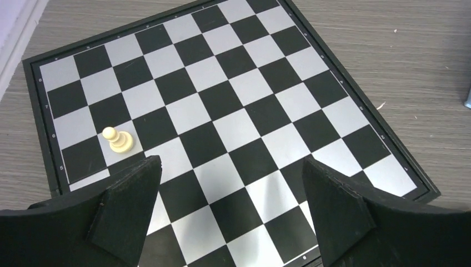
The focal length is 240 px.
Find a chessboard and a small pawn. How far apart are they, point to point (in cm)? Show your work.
Chessboard: at (216, 78), depth ≈ 25.7 cm
Small pawn: at (120, 138), depth ≈ 21.8 cm
Gap across the image ≈ 10.6 cm
Depth gap = 25.7 − 21.8 = 3.9 cm
Distance = √(gap across the image² + depth gap²) = √(10.6² + 3.9²) = 11.3 cm
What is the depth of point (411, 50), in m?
0.300
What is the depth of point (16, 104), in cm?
26.2
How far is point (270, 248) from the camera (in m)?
0.198
